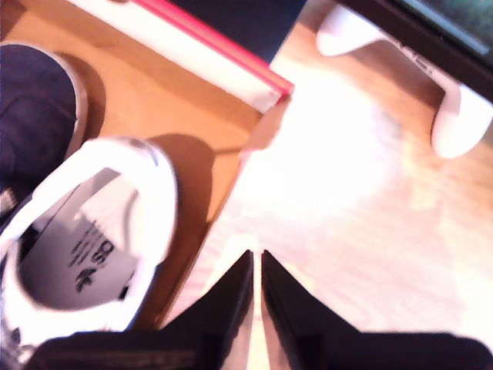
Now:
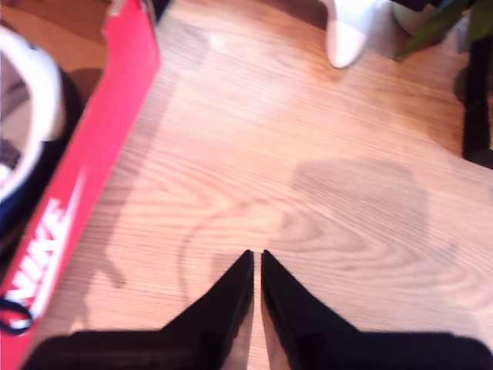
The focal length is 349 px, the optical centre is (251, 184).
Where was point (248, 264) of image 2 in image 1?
on the gripper
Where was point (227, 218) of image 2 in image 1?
hidden
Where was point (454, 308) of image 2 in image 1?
out of view
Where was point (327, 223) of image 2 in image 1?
[404, 326]
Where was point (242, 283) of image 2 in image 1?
on the gripper
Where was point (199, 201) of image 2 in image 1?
hidden
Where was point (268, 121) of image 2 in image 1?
[358, 208]
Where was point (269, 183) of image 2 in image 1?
[352, 277]
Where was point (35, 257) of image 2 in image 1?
out of view
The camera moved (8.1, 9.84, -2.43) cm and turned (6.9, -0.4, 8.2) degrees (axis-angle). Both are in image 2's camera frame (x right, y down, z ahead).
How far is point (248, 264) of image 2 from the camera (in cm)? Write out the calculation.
In image 1: it moves with the camera, so can't triangulate
Depth ≈ 11.6 cm
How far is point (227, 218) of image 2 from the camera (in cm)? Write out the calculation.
In image 1: hidden, so can't triangulate
Depth ≈ 29.0 cm
